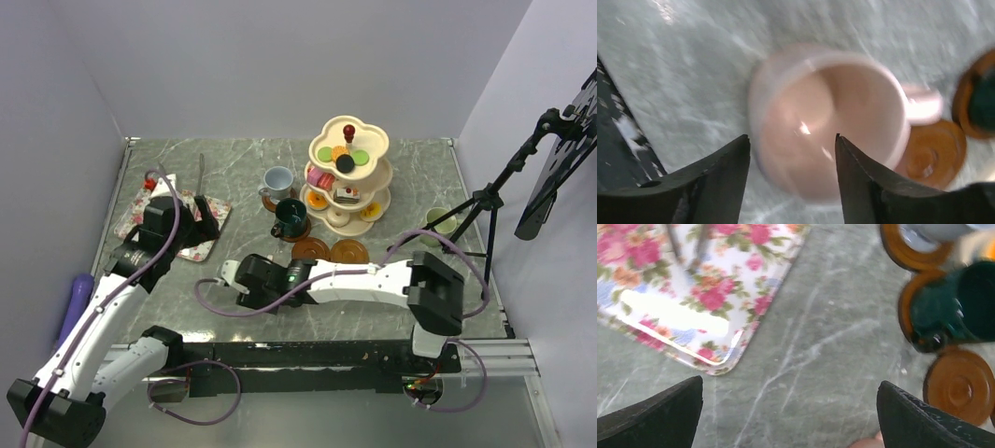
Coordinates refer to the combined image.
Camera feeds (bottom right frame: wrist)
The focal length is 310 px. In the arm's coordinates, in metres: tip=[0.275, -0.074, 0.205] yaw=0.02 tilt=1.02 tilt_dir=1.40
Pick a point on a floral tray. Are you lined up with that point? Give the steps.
Floral tray: at (748, 239)
Where the gripper would land if lowered vertically: (745, 383)
Error right in the image ≈ -0.004 m
Error up in the image ≈ 0.160 m
Image right, in the arm's axes = (cos(yaw), sin(yaw)) = (cos(0.02), sin(0.02)) = (1.000, 0.020)
Image up, in the arm's axes = (-sin(yaw), cos(yaw)) = (-0.020, 1.000)
Move = error right × image right + error up × image up = -0.004 × (1.000, 0.020) + 0.160 × (-0.020, 1.000) = (-0.007, 0.160) m
Goal = tip + move = (0.275, -0.074) + (-0.007, 0.160) = (0.268, 0.086) m
Length of the move = √((-0.007)² + 0.160²) = 0.160 m
Lined up (within 0.02 m)? 0.160 ≥ 0.02, so no
